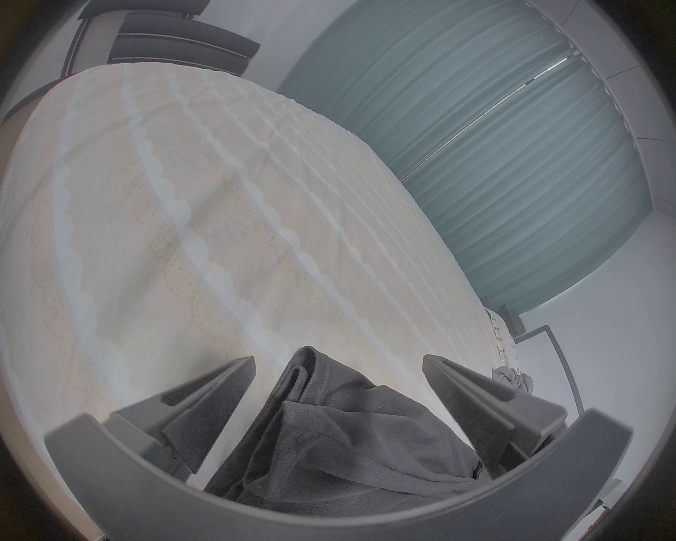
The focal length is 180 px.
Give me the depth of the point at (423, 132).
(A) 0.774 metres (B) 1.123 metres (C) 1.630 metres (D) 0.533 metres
B
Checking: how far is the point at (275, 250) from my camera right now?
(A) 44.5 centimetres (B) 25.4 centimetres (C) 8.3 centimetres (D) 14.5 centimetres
D
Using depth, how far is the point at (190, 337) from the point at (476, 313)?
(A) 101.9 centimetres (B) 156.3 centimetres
A
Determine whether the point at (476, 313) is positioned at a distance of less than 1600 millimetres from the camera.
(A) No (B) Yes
B
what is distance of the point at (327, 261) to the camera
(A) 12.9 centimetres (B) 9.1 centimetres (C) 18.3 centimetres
C
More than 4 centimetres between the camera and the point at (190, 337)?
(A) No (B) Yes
B
